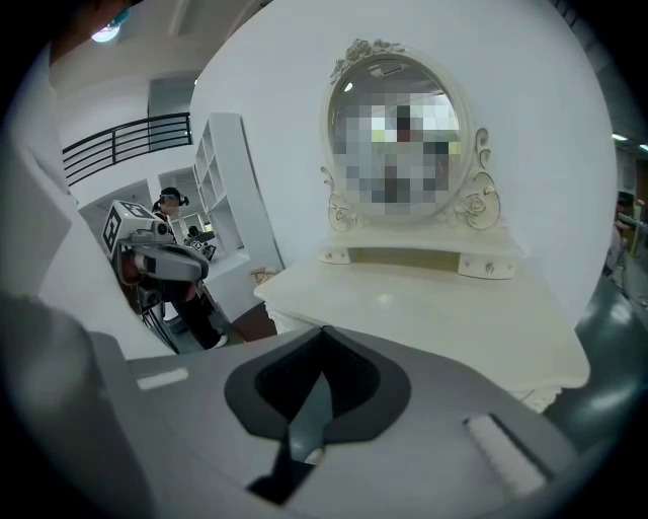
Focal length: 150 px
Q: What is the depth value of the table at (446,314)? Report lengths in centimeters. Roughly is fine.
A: about 29 centimetres
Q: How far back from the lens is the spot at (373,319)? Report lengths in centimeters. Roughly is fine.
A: about 35 centimetres
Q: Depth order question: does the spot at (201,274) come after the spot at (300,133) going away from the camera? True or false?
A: false
